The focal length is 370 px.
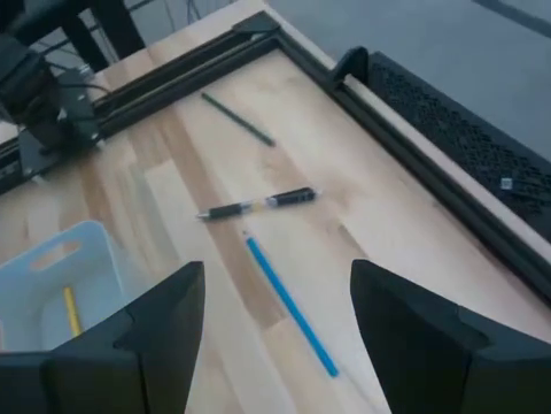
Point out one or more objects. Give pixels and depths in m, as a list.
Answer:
- light blue pencil (289, 305): 0.363 m
- greenish-dark pencil (238, 119): 0.511 m
- black pen (258, 204): 0.433 m
- black strip (459, 145): 0.765 m

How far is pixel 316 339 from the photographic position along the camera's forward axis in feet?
1.12

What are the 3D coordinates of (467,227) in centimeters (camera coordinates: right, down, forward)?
(18.7, 2.0, 38.0)

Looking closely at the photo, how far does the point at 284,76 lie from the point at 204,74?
0.398 ft

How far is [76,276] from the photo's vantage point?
39.8 cm

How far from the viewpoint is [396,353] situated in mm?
83

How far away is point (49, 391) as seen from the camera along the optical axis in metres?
0.03

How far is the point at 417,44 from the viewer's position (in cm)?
182.1

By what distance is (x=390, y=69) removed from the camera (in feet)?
2.99

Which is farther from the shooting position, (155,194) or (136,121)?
(136,121)

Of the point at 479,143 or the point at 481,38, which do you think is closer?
the point at 479,143

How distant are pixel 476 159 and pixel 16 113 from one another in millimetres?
773

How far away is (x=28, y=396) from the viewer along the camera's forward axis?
0.110 feet

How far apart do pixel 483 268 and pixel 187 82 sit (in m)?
0.45

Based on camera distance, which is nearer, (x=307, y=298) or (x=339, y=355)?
(x=339, y=355)

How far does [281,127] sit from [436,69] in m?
1.49

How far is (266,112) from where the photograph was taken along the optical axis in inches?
20.23

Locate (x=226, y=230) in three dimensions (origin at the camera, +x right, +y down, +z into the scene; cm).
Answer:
(-5.7, 2.7, 42.2)
